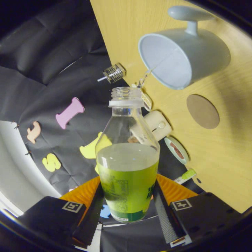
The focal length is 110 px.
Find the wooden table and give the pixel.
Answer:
(248, 140)

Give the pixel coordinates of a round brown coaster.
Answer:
[202, 111]

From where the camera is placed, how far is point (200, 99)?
0.216m

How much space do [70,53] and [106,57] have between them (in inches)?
12.85

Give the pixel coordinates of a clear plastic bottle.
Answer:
(127, 157)

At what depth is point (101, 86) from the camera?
77.6 cm

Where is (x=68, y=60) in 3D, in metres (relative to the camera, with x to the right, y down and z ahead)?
(-0.504, -0.663, 0.727)

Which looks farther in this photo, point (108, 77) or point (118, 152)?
point (108, 77)

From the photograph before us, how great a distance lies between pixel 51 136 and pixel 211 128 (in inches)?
44.05

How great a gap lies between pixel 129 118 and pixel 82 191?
9.5 centimetres

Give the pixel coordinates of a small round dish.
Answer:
[177, 150]

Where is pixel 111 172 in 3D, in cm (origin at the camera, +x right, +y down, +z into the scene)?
(-1.2, 4.5, 8.7)

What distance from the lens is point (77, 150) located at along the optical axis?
0.871 m

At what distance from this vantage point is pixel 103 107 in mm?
798

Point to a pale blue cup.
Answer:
(185, 57)

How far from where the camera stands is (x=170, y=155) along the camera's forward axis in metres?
0.776

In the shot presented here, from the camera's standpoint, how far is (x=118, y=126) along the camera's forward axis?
0.096m

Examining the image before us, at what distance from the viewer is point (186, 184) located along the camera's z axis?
2.450 ft

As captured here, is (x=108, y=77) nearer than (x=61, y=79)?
Yes

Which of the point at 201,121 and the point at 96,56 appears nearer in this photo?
the point at 201,121

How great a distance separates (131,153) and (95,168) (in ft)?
3.034

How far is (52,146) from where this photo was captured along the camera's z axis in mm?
885
